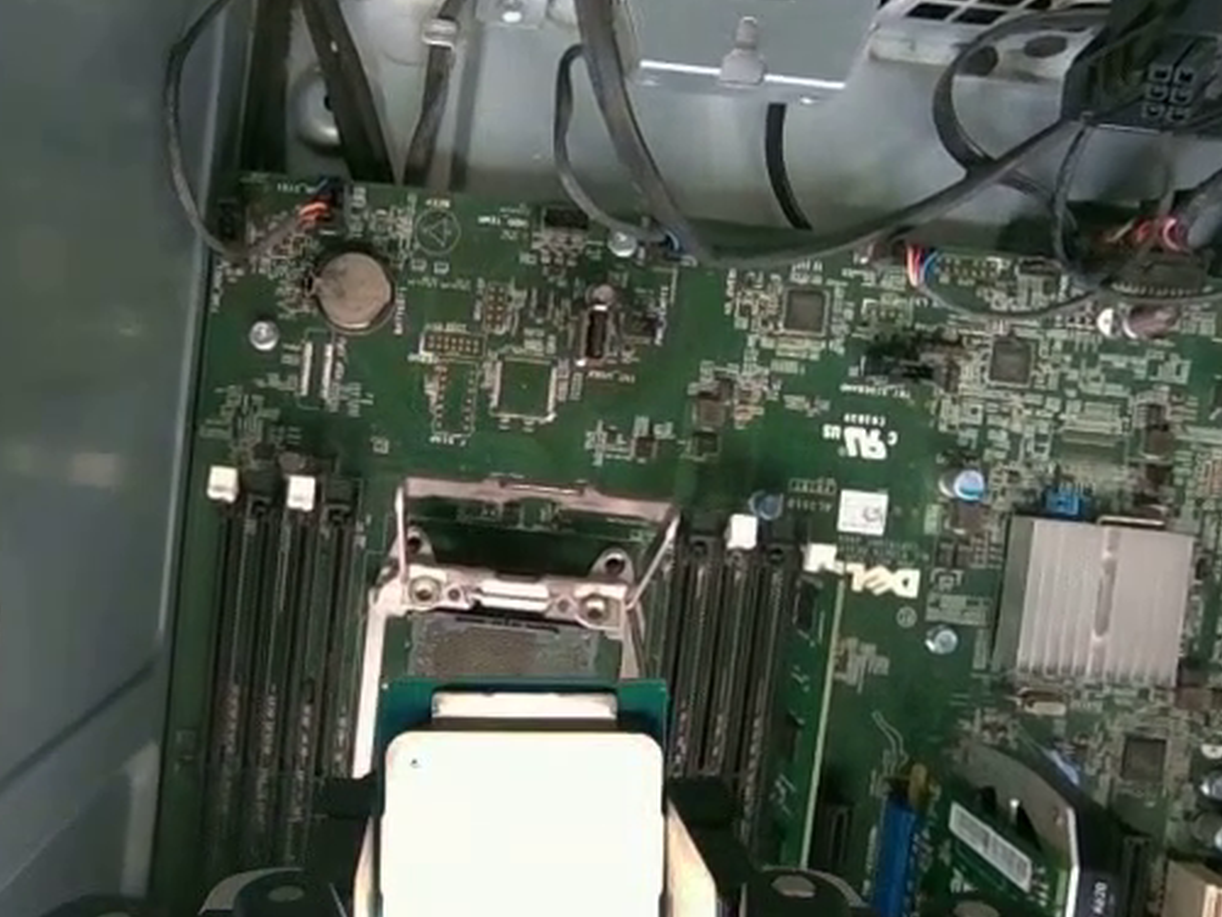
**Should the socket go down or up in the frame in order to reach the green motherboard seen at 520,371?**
up

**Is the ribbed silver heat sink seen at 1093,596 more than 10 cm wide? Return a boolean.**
false

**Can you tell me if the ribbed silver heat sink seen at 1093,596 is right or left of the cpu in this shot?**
right

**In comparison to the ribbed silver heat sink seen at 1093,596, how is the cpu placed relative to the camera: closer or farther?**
closer

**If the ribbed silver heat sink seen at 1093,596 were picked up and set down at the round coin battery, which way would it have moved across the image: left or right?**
left

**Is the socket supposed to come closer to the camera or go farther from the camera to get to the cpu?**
closer

